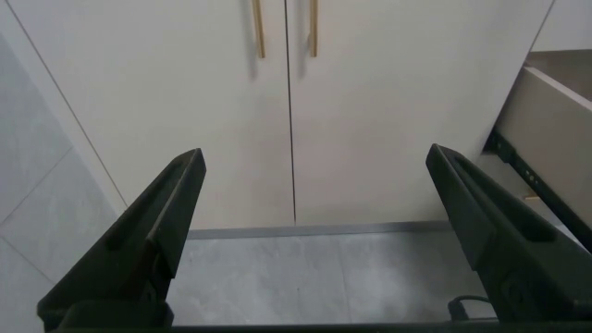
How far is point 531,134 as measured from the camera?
51.3 cm

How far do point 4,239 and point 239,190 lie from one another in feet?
1.27

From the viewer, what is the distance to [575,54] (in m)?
0.51

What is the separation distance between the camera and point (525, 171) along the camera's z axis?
0.53 metres

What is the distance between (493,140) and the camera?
609 millimetres

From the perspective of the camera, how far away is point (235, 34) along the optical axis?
0.45m

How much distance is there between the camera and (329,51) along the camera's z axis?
1.560ft

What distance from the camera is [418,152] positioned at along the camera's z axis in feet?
2.03

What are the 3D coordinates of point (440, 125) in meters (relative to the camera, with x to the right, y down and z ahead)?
(0.281, -0.086, 0.578)

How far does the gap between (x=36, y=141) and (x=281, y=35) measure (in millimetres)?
439

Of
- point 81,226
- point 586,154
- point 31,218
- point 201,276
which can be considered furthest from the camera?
point 201,276

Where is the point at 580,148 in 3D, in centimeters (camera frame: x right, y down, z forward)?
(41.0, -3.0, 42.5)

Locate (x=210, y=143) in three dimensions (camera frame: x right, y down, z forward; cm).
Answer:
(-16.4, -5.0, 58.0)

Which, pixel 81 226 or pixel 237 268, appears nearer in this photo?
pixel 81 226

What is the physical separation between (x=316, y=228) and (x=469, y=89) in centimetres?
50.6

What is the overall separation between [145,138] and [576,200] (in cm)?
71.4

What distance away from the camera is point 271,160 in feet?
2.02

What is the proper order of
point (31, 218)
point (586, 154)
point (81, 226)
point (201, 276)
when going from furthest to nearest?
point (201, 276) → point (81, 226) → point (31, 218) → point (586, 154)

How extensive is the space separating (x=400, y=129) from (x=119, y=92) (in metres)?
0.51

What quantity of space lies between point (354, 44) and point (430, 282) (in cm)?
60.6

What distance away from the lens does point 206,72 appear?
48.7 cm

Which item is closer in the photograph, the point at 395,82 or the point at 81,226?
the point at 395,82

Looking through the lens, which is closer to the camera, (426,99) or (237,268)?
(426,99)
